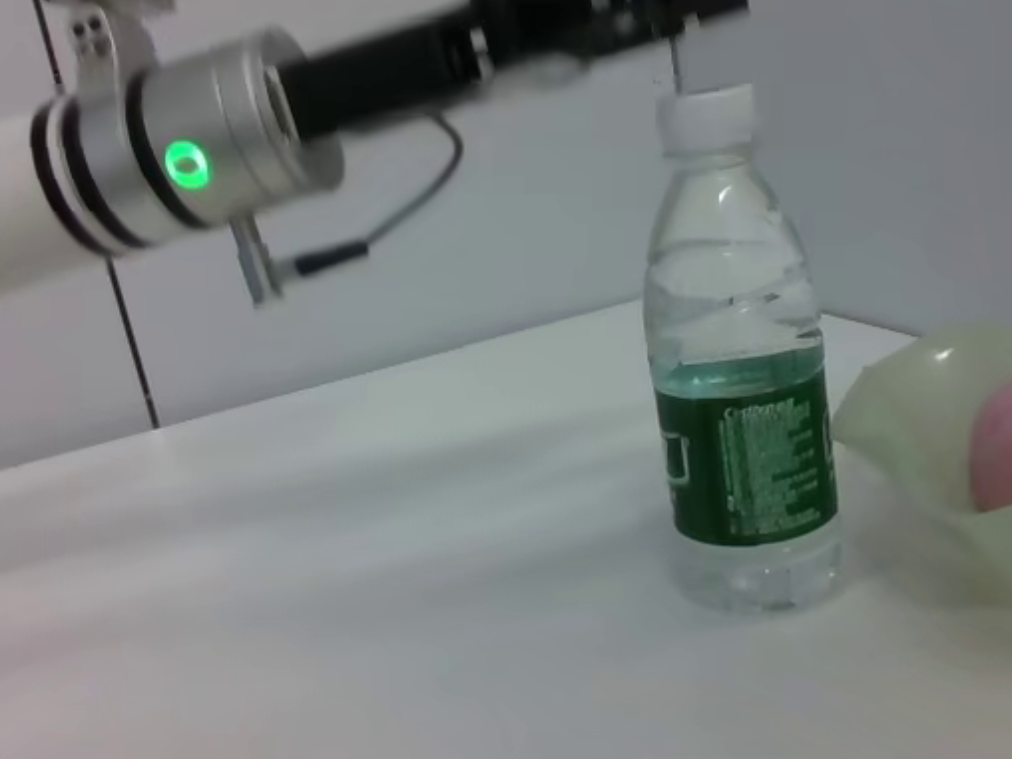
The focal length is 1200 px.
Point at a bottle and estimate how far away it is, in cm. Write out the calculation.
Location: (732, 305)
Edges: (704, 95), (768, 611)
Span in the image = √((768 − 704)² + (611 − 95)²) = 520 px
True span ≈ 17.6 cm
Distance from the camera = focal length × true span ÷ span in the image = 1200 × 17.6 ÷ 520 = 40.6 cm
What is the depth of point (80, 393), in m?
0.741
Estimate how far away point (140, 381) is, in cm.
75.4
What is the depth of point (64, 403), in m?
0.738
